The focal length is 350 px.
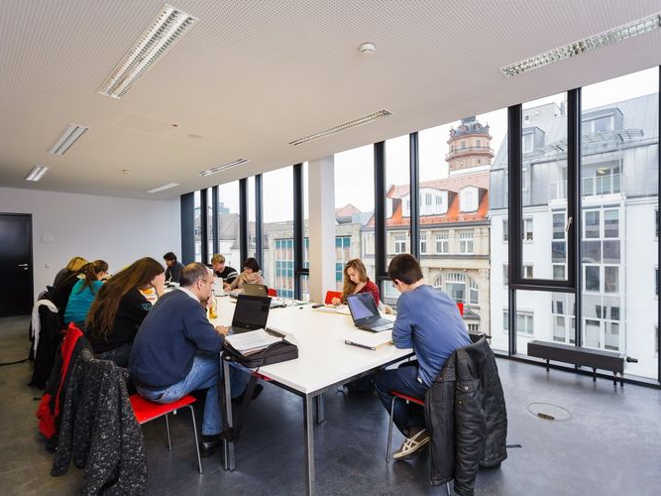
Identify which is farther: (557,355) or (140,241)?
(140,241)

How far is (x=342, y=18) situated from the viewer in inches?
88.1

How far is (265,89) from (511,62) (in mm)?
2069

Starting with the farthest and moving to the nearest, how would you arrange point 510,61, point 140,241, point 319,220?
point 140,241 → point 319,220 → point 510,61

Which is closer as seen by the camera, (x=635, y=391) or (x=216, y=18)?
(x=216, y=18)

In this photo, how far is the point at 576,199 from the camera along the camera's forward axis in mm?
3584

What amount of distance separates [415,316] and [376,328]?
26.7 inches

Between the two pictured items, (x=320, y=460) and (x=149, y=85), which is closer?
(x=320, y=460)

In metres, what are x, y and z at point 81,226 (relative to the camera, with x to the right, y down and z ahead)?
(-5.83, -0.50, 8.37)

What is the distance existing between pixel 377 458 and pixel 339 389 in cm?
112

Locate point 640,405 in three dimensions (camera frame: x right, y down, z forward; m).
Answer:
(2.58, 1.31, 2.90)

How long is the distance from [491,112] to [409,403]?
329 centimetres

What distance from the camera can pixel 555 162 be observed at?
12.3ft

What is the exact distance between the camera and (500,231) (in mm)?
4136

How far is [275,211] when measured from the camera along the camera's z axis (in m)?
7.08

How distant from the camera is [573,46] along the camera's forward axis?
2.61 m

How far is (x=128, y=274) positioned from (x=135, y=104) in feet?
5.93

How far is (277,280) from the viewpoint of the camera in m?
7.06

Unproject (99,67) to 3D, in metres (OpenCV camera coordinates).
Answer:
(-1.80, -1.40, 2.78)

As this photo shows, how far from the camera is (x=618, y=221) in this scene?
3.41 meters

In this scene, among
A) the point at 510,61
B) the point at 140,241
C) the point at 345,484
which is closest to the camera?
the point at 345,484

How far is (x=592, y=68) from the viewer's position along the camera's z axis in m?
2.91

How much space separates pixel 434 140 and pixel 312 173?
202 cm
